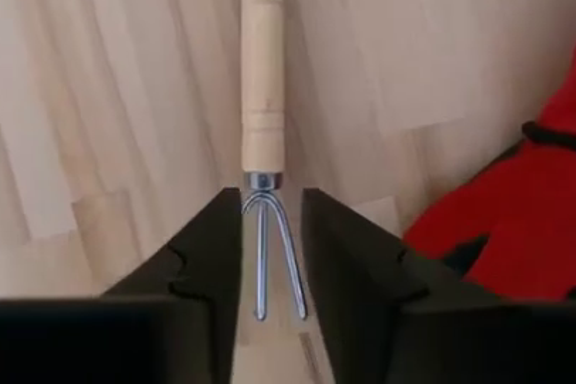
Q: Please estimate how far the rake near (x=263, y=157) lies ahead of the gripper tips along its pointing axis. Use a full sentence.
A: In the gripper's forward direction, the gap from the tips to the rake near (x=263, y=157) measures 6.6cm.
